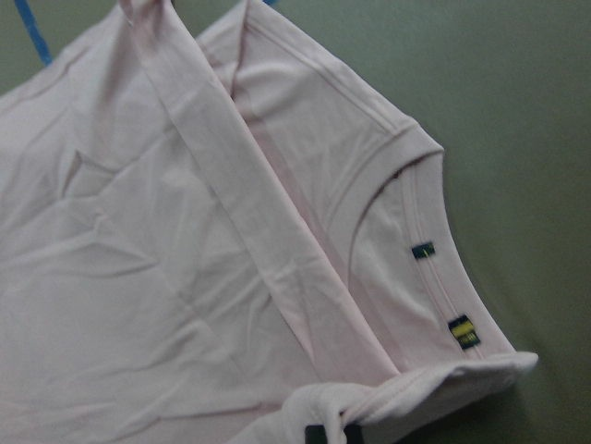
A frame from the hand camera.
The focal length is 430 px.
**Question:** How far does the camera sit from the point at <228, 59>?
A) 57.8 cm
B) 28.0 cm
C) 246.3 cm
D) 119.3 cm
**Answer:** B

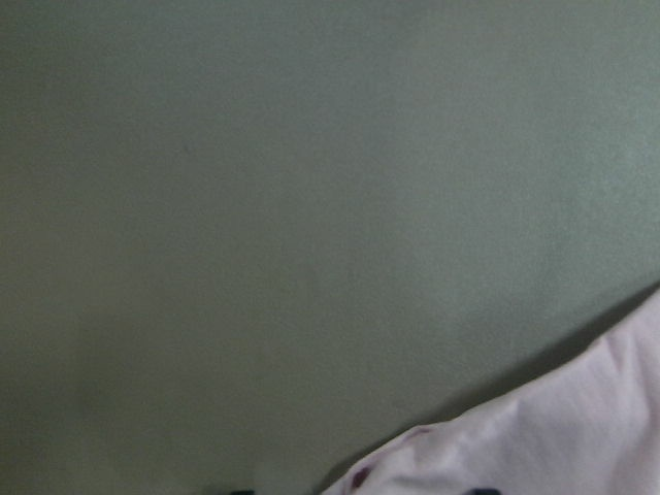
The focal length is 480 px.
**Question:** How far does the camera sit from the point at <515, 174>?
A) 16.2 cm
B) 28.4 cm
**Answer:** A

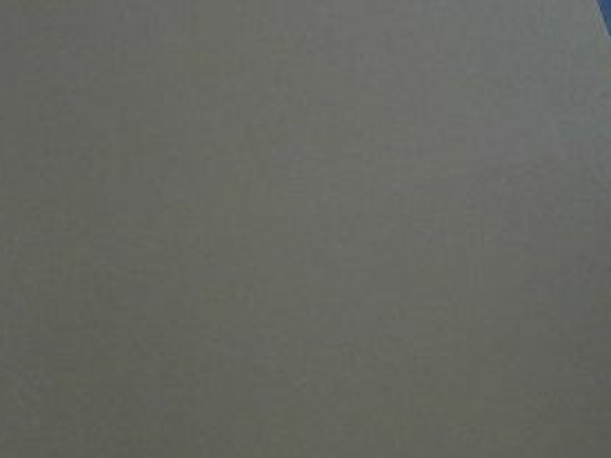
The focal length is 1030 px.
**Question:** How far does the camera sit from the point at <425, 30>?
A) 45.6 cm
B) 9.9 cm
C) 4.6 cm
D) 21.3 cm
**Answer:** A

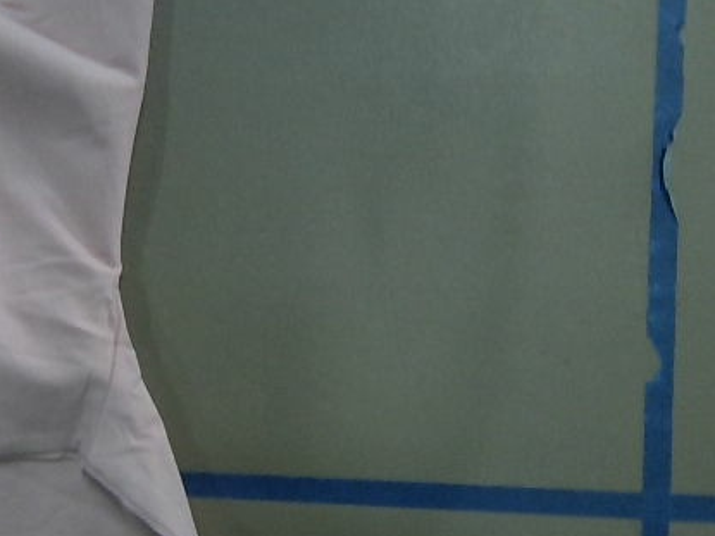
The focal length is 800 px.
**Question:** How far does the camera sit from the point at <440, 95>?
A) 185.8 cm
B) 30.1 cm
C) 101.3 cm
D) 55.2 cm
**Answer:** B

